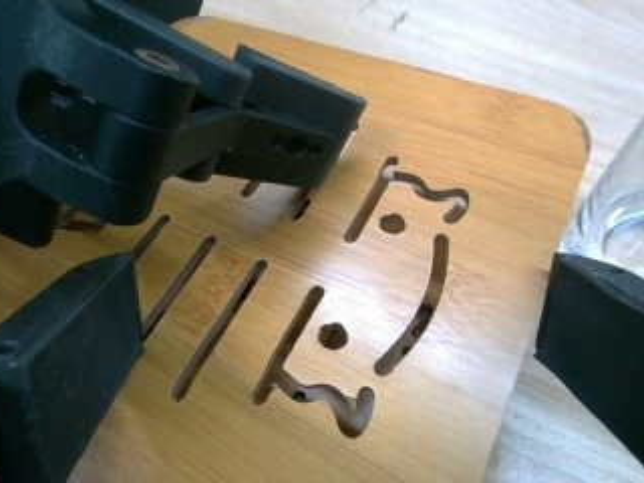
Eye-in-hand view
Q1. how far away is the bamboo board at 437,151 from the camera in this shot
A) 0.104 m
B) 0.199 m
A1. A

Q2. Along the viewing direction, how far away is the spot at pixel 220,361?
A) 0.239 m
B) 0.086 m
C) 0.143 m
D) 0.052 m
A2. B

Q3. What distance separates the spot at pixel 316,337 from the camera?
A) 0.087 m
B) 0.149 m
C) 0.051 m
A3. A

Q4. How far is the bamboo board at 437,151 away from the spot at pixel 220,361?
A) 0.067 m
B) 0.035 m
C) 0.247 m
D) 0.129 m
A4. A

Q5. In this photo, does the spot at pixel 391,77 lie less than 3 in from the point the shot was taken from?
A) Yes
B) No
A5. B

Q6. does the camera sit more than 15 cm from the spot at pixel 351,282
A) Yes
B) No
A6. B

